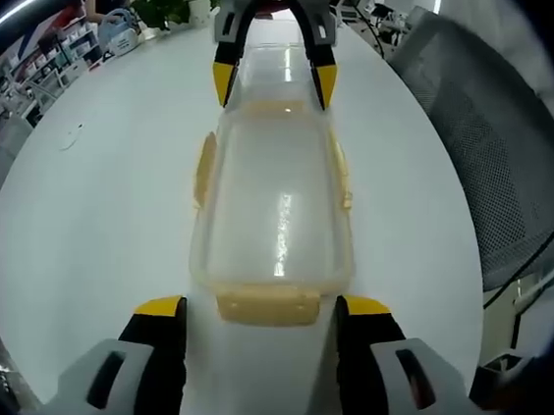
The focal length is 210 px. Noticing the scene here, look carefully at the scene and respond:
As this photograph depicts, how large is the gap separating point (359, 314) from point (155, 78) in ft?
1.41

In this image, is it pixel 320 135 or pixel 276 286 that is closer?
pixel 276 286

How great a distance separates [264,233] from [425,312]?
0.14m

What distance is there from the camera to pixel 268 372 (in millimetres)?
101

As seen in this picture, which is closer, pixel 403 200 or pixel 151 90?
pixel 403 200

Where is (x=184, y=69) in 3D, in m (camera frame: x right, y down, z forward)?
(-0.163, -0.245, 0.281)

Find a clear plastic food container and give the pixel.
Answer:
(273, 209)

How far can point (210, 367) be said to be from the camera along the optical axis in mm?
101

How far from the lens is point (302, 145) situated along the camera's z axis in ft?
0.60

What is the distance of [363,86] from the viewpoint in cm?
23.9

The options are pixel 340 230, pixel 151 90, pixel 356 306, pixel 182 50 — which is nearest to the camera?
pixel 356 306

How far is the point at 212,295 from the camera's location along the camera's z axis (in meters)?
0.12

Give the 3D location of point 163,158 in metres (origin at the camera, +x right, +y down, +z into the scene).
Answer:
(-0.112, -0.048, 0.181)

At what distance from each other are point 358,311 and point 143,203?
182mm

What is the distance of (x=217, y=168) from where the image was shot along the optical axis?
0.17 meters

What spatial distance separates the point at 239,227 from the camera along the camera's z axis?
0.481ft

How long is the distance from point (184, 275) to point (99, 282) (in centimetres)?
9.0

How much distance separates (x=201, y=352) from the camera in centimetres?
10.6
